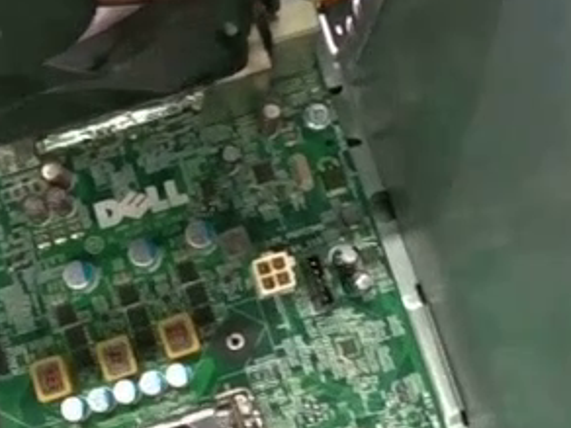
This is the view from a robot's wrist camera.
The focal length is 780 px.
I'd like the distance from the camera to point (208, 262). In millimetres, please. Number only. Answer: 222
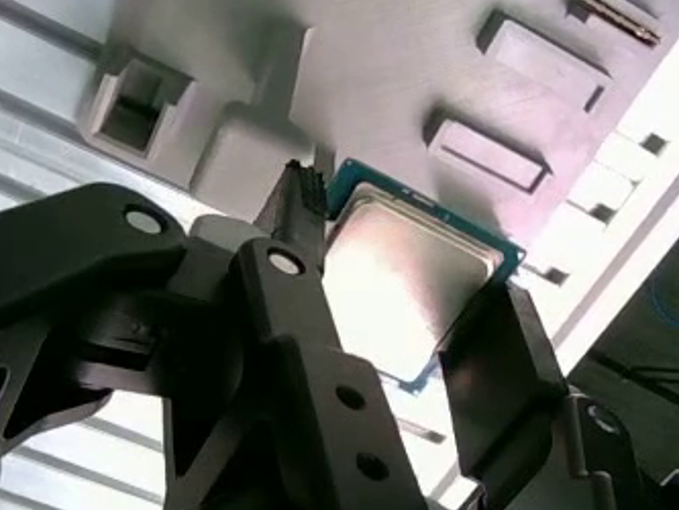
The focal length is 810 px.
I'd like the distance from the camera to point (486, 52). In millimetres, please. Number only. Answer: 345
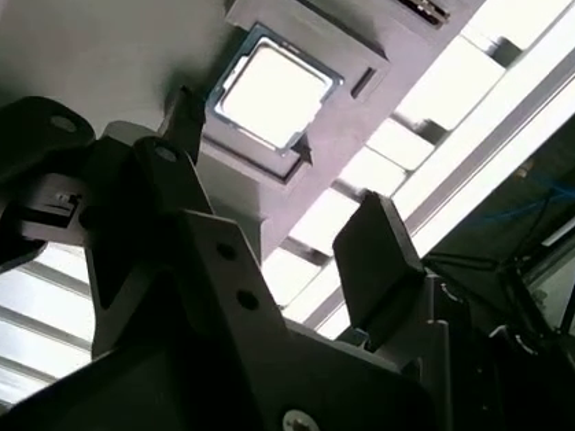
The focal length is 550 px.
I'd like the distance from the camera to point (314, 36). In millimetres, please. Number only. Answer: 185
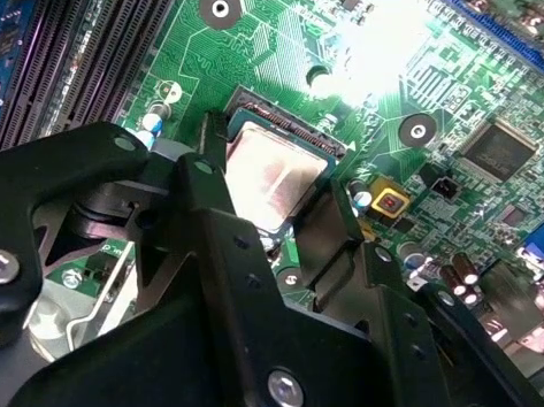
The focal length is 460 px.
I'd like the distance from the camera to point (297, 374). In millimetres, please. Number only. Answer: 69
